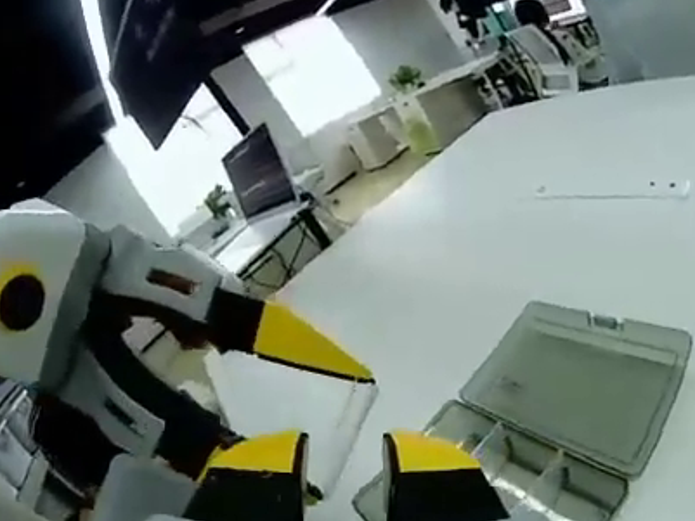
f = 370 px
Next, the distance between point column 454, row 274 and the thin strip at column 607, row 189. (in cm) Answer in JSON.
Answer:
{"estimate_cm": 27.3}
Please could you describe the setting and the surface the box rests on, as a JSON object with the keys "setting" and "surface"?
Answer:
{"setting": "indoor office or workspace", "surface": "white tabletop"}
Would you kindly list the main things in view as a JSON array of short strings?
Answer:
["clear compartment box with a hinged lid", "yellow-tipped black gripper fingers", "another robot arm with a yellow tip", "white table", "monitor", "green plants", "desks", "office chair", "bright windows"]
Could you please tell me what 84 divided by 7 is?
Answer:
84 divided by 7 is 12.
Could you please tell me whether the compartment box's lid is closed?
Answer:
No, it is open.
